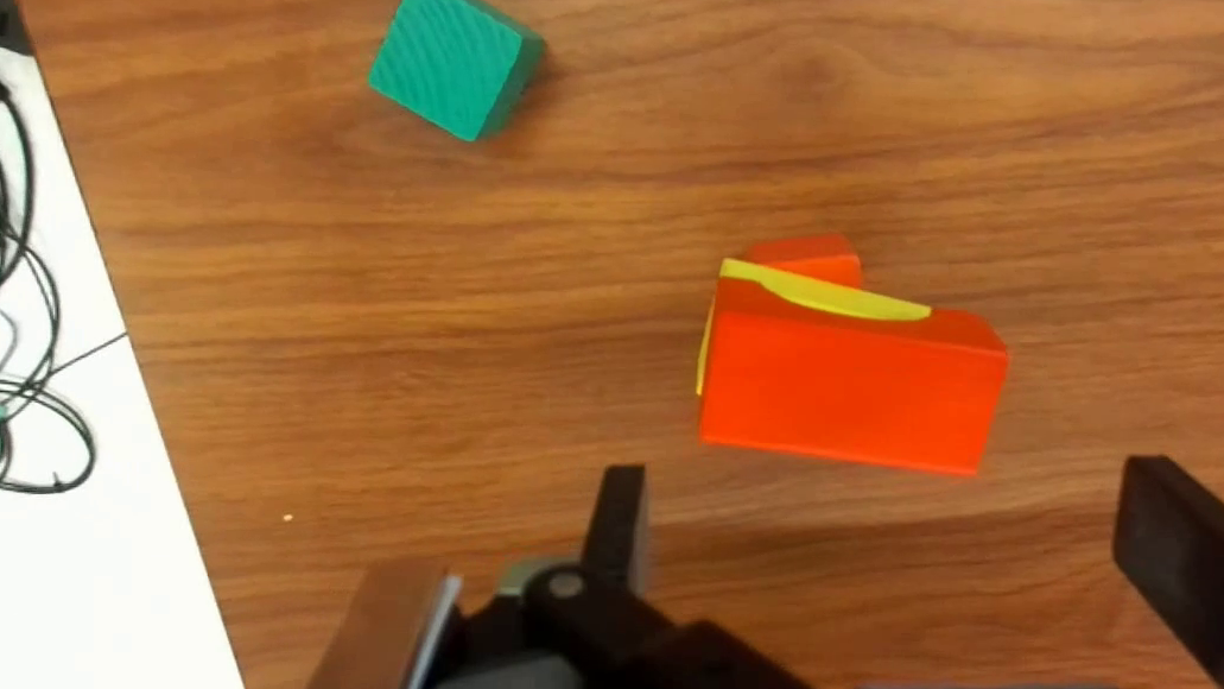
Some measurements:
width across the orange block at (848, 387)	2.9 centimetres
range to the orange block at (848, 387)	17.2 centimetres
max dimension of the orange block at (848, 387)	5.8 centimetres
